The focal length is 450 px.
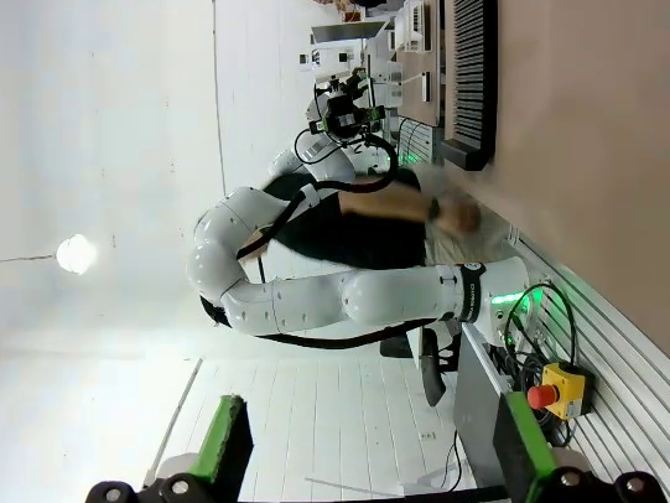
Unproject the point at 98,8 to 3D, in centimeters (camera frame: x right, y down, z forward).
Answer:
(-296.7, -305.9, 441.9)

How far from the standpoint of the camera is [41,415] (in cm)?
332.7

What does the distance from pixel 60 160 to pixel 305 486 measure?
193.36 inches

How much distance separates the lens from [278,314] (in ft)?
2.897

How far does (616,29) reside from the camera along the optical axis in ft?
1.035

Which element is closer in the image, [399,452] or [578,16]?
[578,16]

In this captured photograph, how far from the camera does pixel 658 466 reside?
41.7cm

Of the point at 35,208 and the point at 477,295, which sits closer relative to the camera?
the point at 477,295

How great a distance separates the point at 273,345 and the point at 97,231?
2.950m

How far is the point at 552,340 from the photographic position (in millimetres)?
772

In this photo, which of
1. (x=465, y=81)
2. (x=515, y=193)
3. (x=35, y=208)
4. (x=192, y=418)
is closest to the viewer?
(x=515, y=193)

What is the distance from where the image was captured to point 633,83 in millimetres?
306

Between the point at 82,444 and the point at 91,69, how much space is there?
4268 mm

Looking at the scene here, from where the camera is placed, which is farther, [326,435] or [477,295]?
[326,435]

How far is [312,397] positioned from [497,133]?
3219mm

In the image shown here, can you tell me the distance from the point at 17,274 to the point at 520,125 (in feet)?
21.945

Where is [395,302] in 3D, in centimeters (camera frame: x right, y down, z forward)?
(11.7, 9.9, 85.3)

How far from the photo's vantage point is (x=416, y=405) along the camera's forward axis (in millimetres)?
3323

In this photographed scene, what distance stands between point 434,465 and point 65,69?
5.894 meters

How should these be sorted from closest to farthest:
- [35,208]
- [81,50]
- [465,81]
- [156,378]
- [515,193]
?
[515,193]
[465,81]
[156,378]
[81,50]
[35,208]

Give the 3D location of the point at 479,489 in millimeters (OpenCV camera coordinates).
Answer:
(211, 349, 564)

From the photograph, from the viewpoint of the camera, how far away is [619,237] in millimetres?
352

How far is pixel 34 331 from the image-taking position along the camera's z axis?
4697 millimetres
